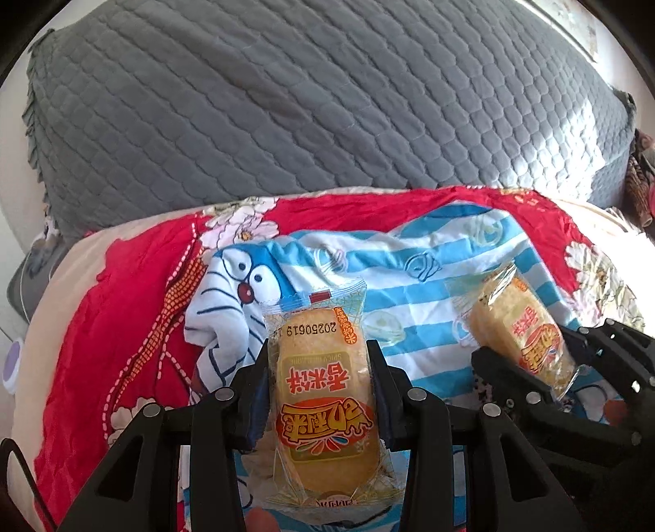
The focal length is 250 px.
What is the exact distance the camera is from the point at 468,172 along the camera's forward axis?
0.412 meters

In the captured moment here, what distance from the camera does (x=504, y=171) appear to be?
0.412 metres

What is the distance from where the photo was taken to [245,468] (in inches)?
4.88

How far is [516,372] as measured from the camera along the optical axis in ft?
0.286

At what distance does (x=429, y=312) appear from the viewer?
20.8 centimetres

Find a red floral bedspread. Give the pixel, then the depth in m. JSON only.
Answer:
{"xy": [135, 295], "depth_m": 0.228}

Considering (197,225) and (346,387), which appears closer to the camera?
(346,387)

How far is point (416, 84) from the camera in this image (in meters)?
0.309

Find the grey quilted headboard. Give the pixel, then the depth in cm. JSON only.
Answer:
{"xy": [307, 102], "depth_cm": 31.9}

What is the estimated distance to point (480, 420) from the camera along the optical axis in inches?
2.38

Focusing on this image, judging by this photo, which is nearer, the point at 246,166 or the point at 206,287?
the point at 206,287

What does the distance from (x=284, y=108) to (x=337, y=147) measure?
109mm

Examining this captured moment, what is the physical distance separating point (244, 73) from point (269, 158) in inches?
6.08

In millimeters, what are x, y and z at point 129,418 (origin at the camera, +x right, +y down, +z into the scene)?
(-158, 112, 136)

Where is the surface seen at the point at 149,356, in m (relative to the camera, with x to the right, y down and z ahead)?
(-0.160, 0.069, 0.184)

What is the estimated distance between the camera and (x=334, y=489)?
0.220 feet

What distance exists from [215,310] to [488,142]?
54.9 cm

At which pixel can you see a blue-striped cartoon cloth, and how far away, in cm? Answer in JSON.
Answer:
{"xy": [409, 287], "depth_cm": 22.5}

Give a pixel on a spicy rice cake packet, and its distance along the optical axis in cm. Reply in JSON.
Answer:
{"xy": [324, 393], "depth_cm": 8.5}

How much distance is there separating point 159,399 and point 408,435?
19.3cm

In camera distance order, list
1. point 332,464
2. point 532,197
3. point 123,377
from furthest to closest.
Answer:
point 532,197 → point 123,377 → point 332,464
